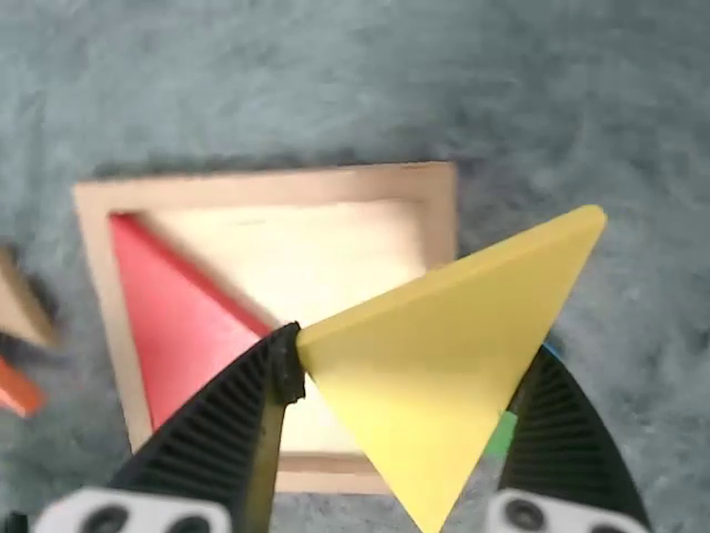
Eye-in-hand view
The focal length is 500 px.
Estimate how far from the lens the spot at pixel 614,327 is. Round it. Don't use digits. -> Seventeen centimetres
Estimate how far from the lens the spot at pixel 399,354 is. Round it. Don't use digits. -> Eleven centimetres
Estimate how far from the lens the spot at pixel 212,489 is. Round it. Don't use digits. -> Eight centimetres
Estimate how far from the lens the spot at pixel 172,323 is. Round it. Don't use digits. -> Seventeen centimetres
